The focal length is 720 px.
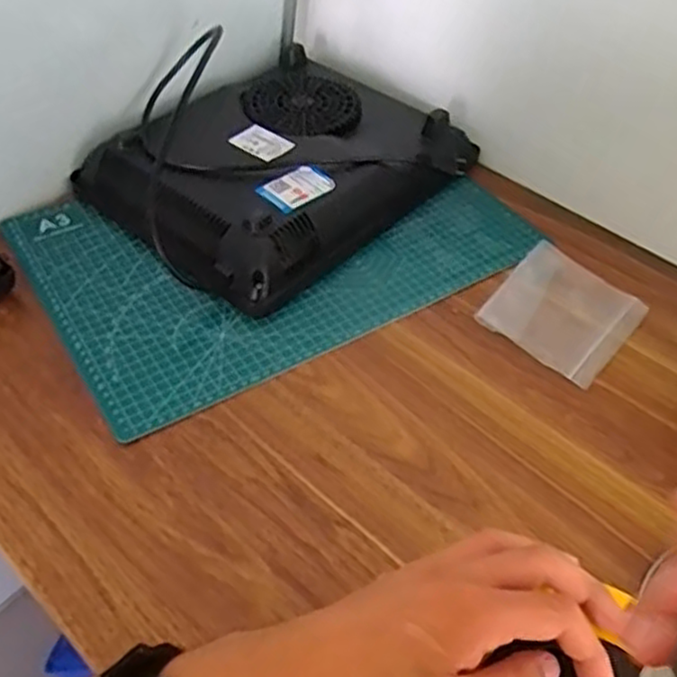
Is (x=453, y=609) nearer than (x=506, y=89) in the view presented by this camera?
Yes

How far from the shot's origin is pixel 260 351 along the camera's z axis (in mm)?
588

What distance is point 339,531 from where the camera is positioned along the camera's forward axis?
48.5 centimetres

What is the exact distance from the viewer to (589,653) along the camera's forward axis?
11.83 inches

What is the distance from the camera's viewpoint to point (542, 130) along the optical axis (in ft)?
2.442

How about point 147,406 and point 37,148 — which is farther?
point 37,148

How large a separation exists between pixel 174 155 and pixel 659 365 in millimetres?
549

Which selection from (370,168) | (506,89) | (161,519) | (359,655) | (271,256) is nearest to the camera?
(359,655)

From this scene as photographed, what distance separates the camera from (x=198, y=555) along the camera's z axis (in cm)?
46.9

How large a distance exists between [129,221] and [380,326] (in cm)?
26.5

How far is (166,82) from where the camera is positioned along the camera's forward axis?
2.398 feet

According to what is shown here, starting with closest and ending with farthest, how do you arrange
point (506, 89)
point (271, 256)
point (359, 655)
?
point (359, 655) → point (271, 256) → point (506, 89)

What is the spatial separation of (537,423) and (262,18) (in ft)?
1.839

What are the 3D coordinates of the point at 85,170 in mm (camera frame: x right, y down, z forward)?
(-252, -167, 713)

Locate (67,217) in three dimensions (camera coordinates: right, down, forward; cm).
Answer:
(-26.0, -11.6, 69.0)

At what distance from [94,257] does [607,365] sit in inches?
18.19

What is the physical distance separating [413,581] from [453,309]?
0.358 m

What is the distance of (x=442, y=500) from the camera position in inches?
19.99

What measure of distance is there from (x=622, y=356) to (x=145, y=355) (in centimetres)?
40.7

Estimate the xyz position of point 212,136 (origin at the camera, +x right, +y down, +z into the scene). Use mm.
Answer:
(-147, -237, 843)

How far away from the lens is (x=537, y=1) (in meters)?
0.712

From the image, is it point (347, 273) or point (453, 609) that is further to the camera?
point (347, 273)

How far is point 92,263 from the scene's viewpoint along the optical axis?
65.0cm
